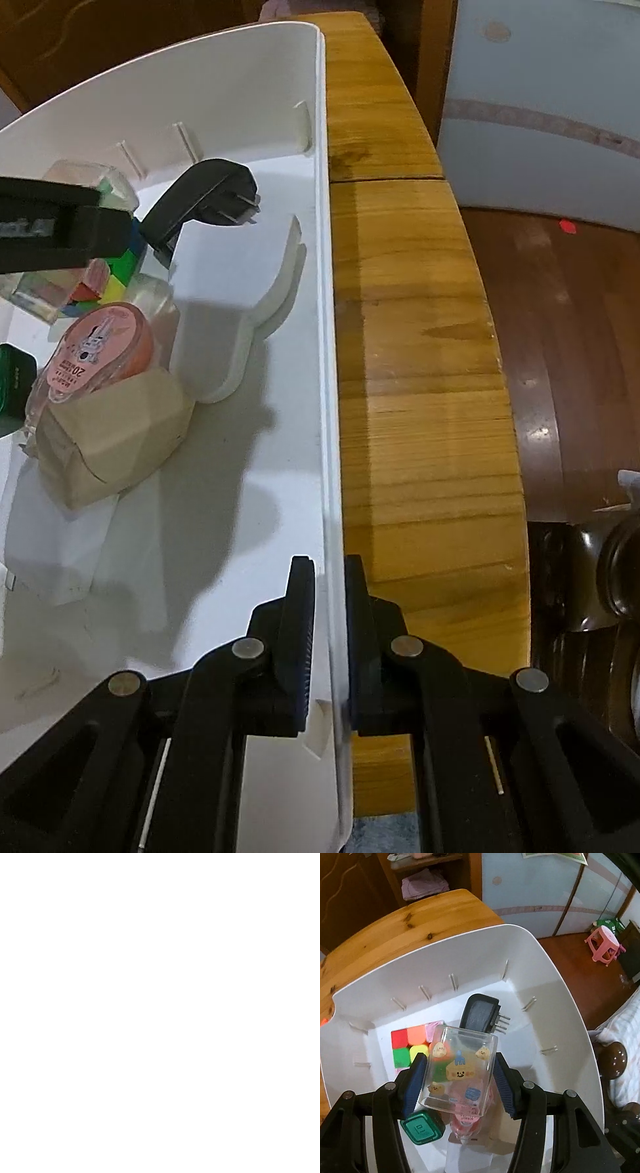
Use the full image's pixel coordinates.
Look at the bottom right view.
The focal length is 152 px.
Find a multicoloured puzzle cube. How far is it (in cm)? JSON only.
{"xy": [408, 1047], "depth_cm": 12.9}
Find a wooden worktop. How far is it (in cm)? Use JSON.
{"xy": [389, 929], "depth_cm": 25.9}
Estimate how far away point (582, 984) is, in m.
0.849
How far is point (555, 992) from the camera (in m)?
0.113
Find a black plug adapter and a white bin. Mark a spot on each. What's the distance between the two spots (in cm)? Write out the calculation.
Black plug adapter: pixel (479, 1015), depth: about 16.0 cm
White bin: pixel (551, 981), depth: about 11.2 cm
Difference in the image plane: about 6.6 cm
Depth difference = 16.0 - 11.2 = 4.8 cm
Distance = sqrt(difference in the image plane^2 + depth difference^2) = sqrt(6.6^2 + 4.8^2) = 8.2 cm
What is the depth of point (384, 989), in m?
0.146
